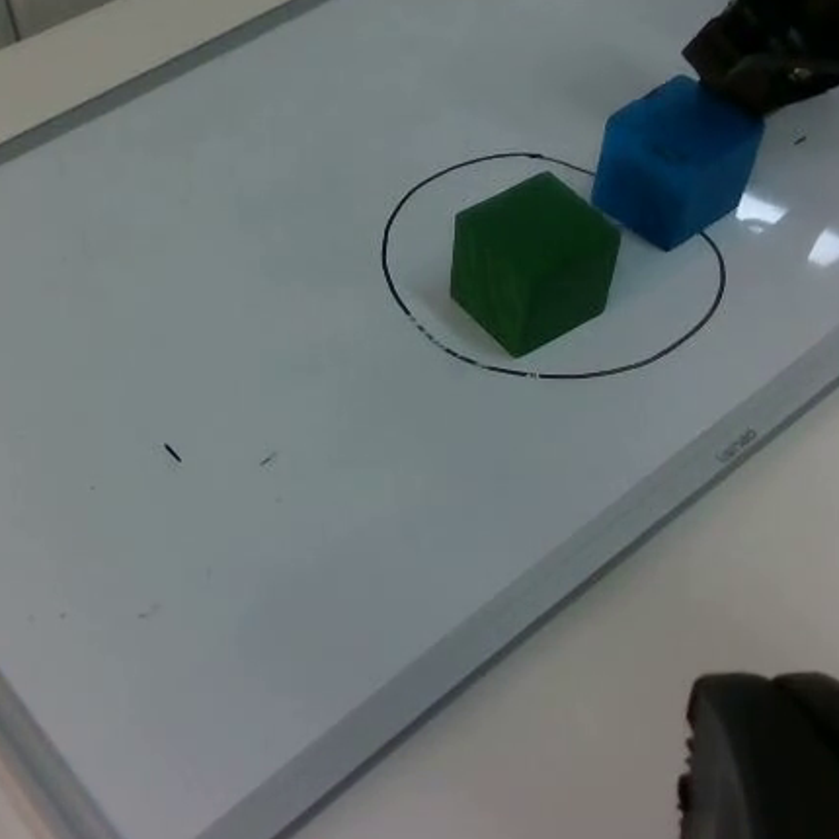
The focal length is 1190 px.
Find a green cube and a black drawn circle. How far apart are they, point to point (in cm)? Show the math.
Green cube: at (535, 250), depth ≈ 49.3 cm
Black drawn circle: at (479, 363), depth ≈ 52.4 cm
Offset in the image plane ≈ 4.8 cm
Depth offset = 52.4 − 49.3 = 3.1 cm
Distance = √(offset in the image plane² + depth offset²) = √(4.8² + 3.1²) = 5.7 cm
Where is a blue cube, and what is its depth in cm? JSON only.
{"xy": [678, 147], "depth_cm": 53.1}
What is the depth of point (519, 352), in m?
0.52
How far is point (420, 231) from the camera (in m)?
0.58
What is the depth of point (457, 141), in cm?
62.8
